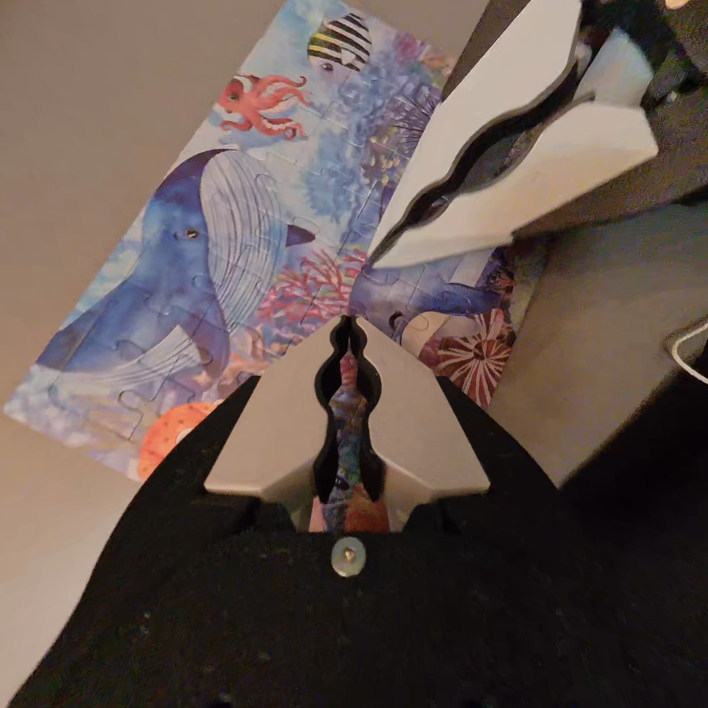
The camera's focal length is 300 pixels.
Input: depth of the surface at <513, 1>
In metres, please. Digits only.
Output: 0.098
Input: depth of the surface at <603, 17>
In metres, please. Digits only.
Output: 0.093
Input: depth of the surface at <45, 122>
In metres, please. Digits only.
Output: 0.169
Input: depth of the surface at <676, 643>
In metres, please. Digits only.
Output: 0.135
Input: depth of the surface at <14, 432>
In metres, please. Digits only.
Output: 0.144
